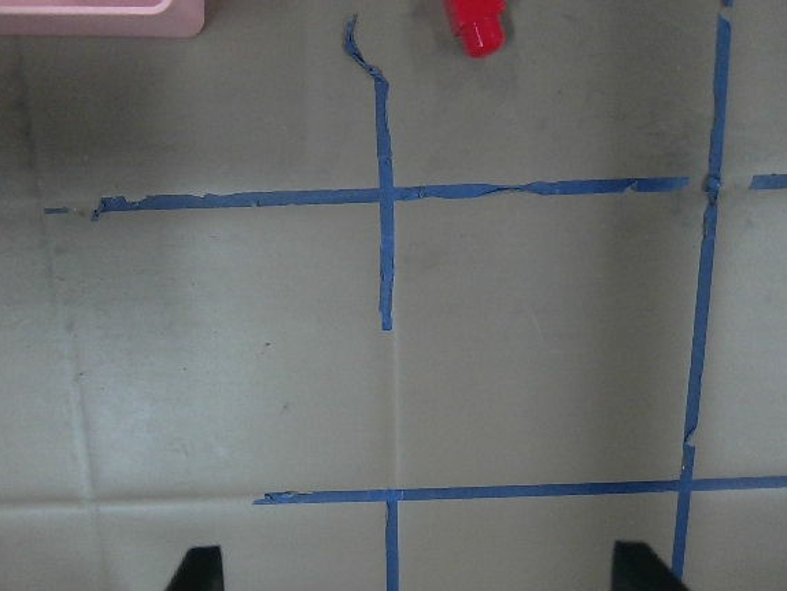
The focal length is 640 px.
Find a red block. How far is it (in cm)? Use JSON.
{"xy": [475, 23], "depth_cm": 41.1}
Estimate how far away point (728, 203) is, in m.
0.466
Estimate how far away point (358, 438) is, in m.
0.508
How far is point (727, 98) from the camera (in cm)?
44.9
